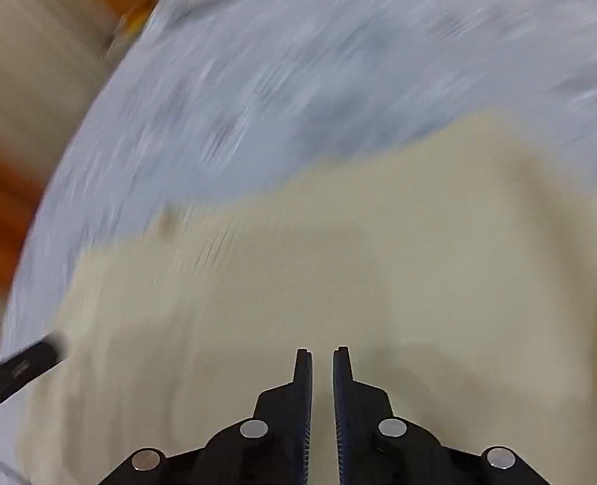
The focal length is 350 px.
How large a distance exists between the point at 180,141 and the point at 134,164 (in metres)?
0.09

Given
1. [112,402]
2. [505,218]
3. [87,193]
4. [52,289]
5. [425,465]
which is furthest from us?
[87,193]

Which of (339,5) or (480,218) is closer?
(480,218)

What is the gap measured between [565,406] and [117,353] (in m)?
0.32

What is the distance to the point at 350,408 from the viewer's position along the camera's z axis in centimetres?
8.5

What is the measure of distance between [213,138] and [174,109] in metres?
0.16

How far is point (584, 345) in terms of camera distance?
0.12m

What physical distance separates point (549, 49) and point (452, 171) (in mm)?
210

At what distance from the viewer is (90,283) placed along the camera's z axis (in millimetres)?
330

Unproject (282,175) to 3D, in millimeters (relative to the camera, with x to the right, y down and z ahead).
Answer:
(-13, -56, 291)

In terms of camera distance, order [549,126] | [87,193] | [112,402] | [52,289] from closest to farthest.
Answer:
[549,126]
[112,402]
[52,289]
[87,193]

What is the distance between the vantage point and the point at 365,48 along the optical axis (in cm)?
34.7

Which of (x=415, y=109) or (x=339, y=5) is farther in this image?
(x=339, y=5)

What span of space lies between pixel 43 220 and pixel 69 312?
34.0 centimetres

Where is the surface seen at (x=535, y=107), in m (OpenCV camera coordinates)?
(0.182, -0.112, 0.215)

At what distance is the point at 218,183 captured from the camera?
324 mm

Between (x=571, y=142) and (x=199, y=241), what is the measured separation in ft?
0.97

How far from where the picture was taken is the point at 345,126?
0.951 feet

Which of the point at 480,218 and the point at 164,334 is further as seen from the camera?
the point at 164,334

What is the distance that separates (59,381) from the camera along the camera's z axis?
0.29 meters

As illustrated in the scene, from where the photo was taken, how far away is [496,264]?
16.5 cm

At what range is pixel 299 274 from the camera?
0.715ft

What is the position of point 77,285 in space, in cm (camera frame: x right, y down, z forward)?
(-25.4, 4.3, 34.4)
